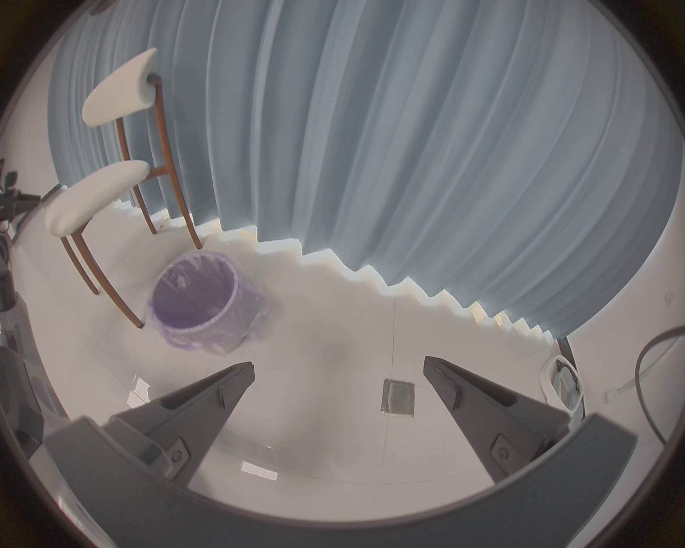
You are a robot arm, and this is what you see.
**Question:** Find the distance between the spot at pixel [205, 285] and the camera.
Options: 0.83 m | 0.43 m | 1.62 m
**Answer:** 0.43 m

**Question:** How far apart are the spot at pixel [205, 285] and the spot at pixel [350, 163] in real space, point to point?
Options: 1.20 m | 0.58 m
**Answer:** 0.58 m

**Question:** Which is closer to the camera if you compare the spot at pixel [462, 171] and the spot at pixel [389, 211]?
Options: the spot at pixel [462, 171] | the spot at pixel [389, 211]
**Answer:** the spot at pixel [462, 171]

